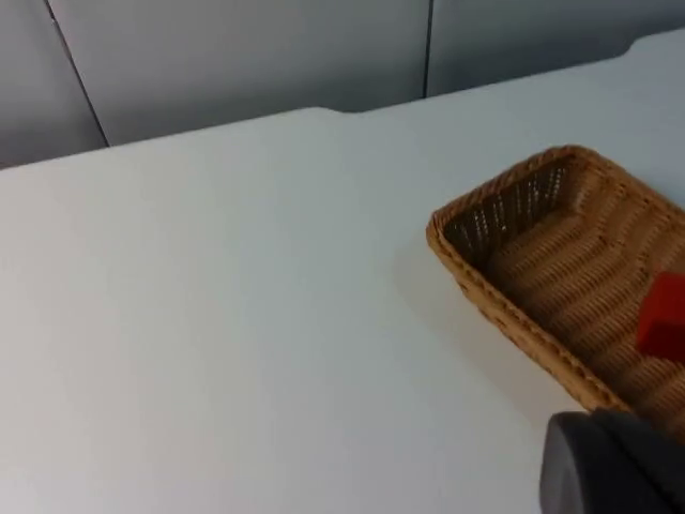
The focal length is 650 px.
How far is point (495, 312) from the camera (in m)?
0.511
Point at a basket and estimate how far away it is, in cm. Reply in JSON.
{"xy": [503, 305], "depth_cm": 51.0}
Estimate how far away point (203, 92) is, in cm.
78.1
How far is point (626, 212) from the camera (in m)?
0.589
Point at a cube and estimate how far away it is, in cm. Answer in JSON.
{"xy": [664, 316], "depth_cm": 49.9}
